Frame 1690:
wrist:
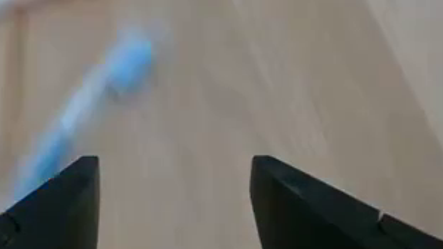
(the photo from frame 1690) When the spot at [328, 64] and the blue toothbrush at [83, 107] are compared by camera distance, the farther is the spot at [328, 64].
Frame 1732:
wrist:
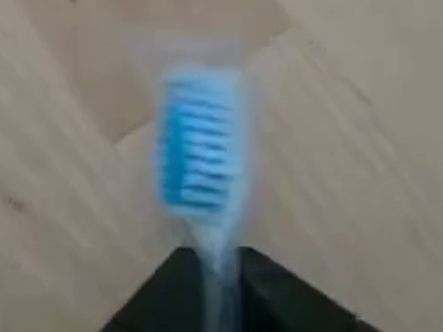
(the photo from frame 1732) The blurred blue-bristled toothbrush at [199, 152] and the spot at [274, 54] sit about 0.030 metres from each other.
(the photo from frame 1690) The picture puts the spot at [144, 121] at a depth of 0.214 metres.
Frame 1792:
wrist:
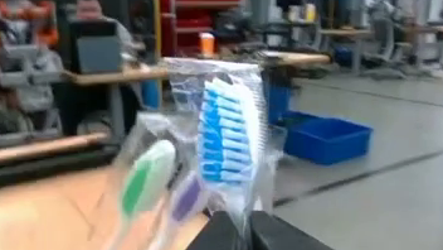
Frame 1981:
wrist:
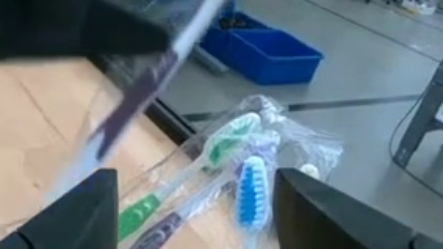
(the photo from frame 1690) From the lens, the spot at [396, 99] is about 0.232 metres away.
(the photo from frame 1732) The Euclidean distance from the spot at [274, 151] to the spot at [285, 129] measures 0.005 metres.
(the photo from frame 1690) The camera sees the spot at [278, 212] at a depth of 0.096 metres.
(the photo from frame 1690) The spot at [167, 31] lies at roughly 0.244 metres from the camera.
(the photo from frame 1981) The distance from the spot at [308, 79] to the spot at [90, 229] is 3.346 metres.
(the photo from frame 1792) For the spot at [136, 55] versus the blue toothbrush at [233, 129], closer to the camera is the blue toothbrush at [233, 129].
